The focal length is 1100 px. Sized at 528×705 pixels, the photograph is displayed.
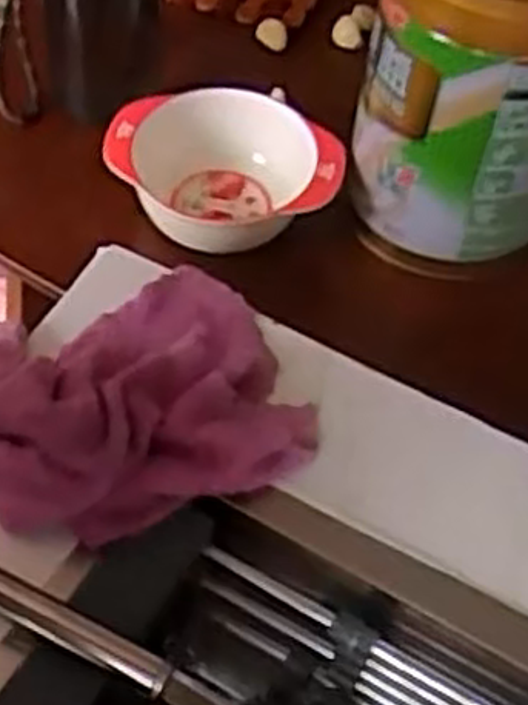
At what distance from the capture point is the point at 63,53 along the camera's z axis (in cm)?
77.6

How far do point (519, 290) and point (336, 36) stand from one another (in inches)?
10.98

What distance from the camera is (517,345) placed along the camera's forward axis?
71.0 cm

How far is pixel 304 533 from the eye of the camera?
20.20 inches

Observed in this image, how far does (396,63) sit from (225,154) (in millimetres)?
152

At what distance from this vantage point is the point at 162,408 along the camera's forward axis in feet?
1.690

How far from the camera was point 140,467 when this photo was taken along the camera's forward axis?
19.59 inches

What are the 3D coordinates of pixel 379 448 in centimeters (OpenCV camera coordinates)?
(5.6, 4.7, 54.6)

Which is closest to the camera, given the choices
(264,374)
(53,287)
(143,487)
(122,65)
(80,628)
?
(80,628)

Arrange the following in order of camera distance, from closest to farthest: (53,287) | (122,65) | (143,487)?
(143,487) < (53,287) < (122,65)

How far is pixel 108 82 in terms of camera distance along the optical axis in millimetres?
902

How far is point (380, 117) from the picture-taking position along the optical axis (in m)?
0.655

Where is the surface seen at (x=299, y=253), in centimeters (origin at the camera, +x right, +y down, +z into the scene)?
(2.2, -6.5, 73.2)

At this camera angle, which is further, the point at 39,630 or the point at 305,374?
the point at 305,374

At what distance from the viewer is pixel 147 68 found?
2.886ft

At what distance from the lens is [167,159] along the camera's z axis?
74.8cm

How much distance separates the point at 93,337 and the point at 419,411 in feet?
0.559

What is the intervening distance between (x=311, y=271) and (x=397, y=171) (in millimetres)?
101

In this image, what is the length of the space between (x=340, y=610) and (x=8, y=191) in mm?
376

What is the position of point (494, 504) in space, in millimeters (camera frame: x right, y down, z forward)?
(110, 73, 542)

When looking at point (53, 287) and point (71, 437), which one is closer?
point (71, 437)

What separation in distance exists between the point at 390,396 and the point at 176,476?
12.4 cm

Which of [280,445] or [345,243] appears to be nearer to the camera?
[280,445]
